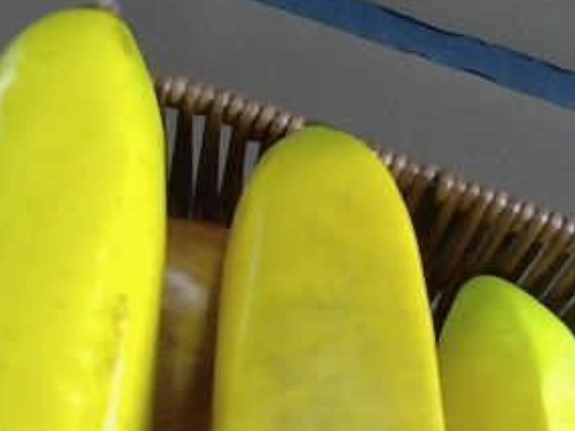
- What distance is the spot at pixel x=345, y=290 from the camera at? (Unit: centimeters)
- Its depth is about 14.2 cm.
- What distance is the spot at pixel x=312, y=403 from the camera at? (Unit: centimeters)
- Its depth is about 13.0 cm.
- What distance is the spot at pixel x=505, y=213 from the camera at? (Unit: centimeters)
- Its depth is about 20.4 cm.
